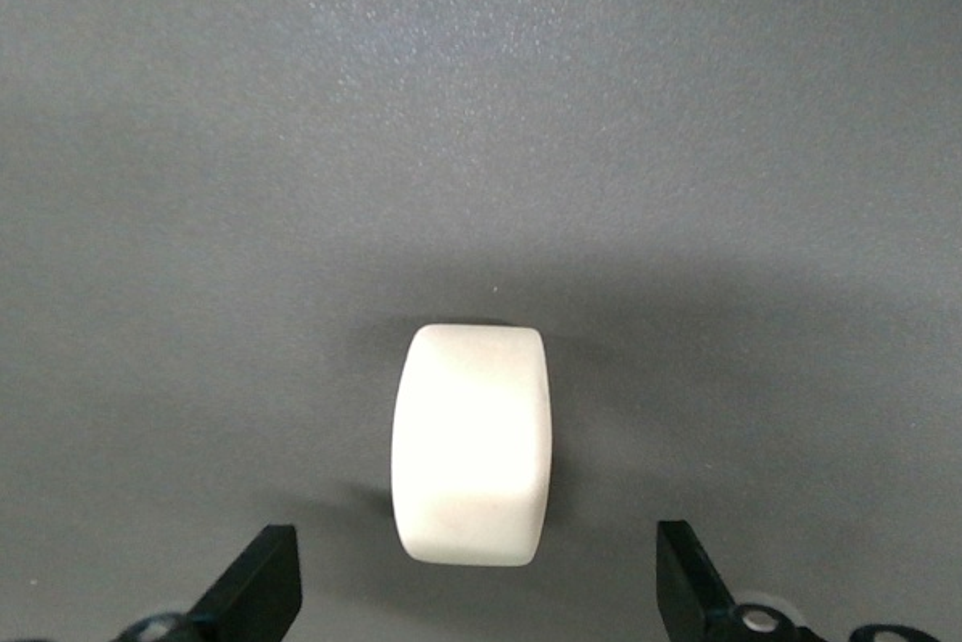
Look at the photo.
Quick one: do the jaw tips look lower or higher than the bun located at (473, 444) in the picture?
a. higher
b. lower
b
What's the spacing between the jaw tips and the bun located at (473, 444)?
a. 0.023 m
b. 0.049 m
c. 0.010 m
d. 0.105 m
b
